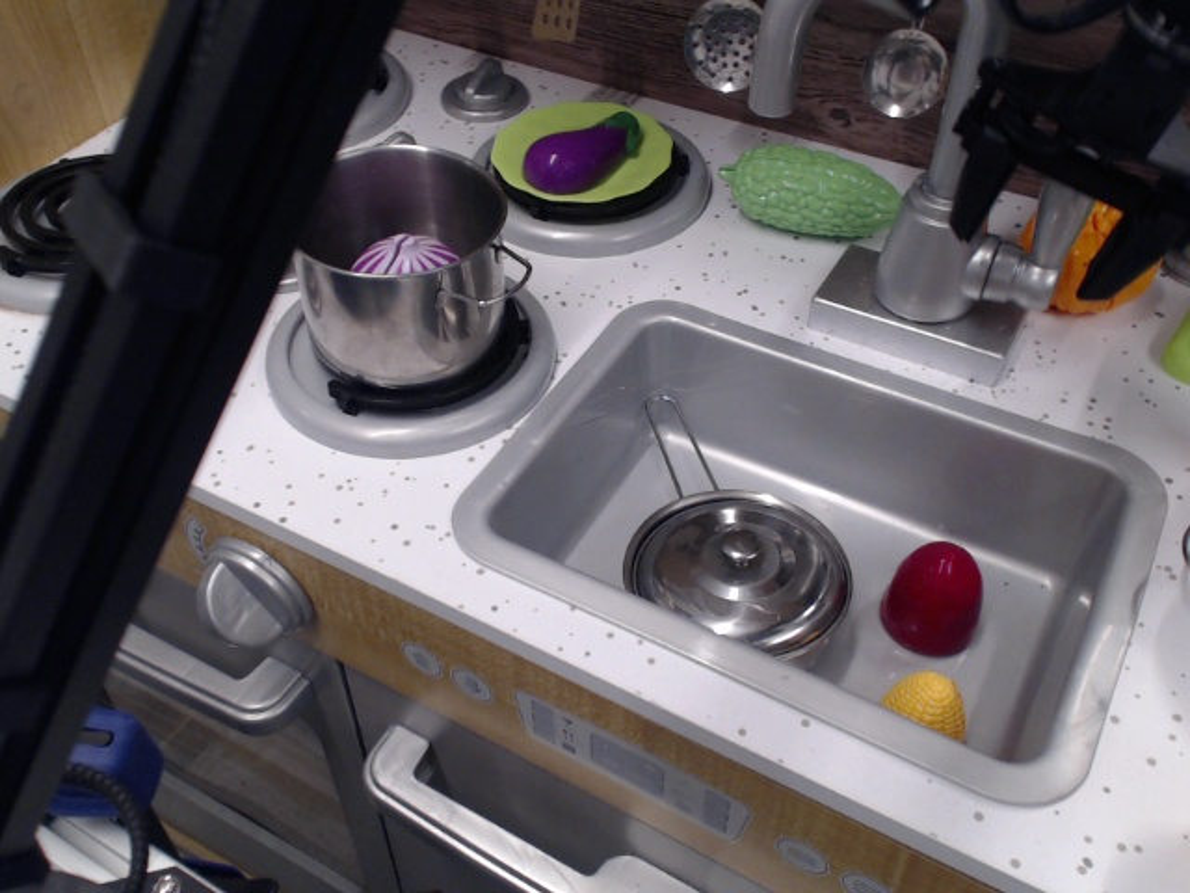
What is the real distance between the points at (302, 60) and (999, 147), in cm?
33.8
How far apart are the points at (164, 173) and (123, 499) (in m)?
0.049
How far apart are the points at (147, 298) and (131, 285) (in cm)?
0.3
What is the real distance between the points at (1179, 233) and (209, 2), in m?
0.373
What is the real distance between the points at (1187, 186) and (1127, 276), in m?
0.038
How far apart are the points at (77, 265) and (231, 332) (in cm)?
2.4
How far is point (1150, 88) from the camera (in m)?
0.381
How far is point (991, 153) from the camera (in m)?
0.424
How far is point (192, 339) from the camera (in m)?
0.160
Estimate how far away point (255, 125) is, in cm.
14.9
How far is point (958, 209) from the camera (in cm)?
45.2
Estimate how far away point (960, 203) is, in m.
0.449
